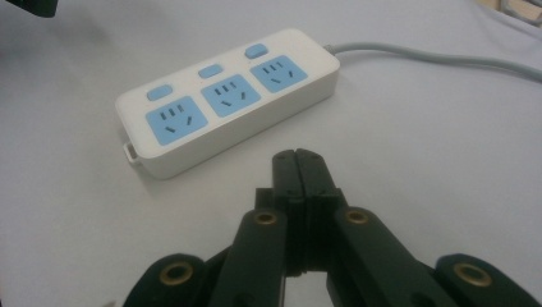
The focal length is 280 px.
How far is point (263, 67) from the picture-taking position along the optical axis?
0.217 m

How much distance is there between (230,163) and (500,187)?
0.618 feet

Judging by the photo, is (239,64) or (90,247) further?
(239,64)

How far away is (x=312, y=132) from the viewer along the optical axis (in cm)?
21.7

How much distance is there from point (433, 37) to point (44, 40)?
408mm

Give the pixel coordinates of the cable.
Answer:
(433, 58)

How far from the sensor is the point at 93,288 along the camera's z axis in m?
0.157

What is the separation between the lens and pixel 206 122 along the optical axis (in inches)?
7.26

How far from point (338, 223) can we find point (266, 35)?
0.262m

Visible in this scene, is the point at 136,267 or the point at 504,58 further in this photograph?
the point at 504,58

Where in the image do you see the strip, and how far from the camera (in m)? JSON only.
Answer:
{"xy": [230, 96], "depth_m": 0.199}

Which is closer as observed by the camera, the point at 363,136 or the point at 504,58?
the point at 363,136

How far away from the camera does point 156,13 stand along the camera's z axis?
1.038ft

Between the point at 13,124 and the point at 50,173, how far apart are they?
0.224 ft

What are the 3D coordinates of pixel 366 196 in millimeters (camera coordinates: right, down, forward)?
(65, 28, 187)

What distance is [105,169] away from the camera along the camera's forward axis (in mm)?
201

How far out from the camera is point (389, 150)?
20.8 cm

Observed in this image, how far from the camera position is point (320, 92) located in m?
0.223

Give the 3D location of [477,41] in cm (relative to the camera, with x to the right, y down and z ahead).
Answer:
(21.3, -11.6, 28.2)
